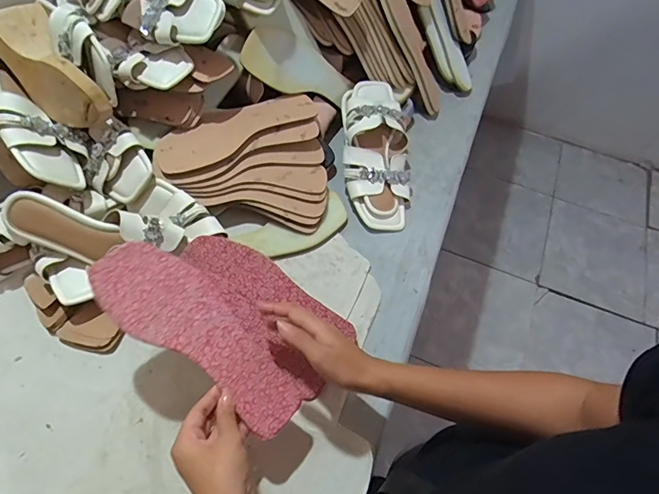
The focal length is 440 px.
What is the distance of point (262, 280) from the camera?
557 millimetres

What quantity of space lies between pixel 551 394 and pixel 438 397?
96 millimetres

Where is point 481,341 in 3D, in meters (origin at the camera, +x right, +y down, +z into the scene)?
(0.481, 0.300, 1.389)

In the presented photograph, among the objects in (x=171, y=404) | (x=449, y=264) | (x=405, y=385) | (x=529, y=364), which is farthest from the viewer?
(x=449, y=264)

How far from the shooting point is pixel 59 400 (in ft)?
1.710

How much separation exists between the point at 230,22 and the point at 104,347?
1.580ft

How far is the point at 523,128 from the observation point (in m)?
1.867

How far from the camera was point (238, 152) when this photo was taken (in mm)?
623

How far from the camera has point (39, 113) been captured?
1.798ft

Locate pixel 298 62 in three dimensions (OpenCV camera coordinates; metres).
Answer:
(-0.047, -0.285, 0.675)

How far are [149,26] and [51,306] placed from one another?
14.85 inches

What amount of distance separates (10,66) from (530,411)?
0.712 metres

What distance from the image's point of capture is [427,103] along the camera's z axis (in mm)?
766

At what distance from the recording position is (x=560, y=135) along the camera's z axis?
1813 millimetres

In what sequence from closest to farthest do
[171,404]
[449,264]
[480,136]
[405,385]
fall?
[405,385] → [171,404] → [449,264] → [480,136]

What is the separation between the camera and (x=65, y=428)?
50.6 cm

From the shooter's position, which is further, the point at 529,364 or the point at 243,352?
the point at 529,364

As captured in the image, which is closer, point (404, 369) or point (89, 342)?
point (404, 369)

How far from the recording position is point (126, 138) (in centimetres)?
57.9

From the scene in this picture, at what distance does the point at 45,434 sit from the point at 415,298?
479mm

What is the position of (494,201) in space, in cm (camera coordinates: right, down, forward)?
(63.2, -17.3, 167.5)

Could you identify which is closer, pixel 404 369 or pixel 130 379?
pixel 404 369

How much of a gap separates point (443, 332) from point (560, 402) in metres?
1.028
